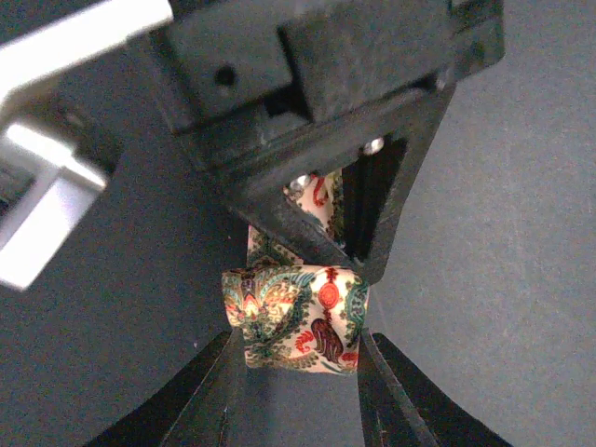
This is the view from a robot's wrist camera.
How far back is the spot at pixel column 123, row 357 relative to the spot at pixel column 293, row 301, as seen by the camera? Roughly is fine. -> about 3 inches
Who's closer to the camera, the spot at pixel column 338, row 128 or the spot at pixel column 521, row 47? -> the spot at pixel column 338, row 128
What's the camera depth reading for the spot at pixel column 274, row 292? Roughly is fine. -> about 3 inches
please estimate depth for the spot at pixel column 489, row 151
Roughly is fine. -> about 6 inches
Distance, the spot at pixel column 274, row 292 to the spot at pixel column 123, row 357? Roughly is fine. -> about 4 inches
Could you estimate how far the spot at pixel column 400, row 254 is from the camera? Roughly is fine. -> about 6 inches
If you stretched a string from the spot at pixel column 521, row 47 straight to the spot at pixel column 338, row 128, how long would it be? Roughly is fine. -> about 6 inches
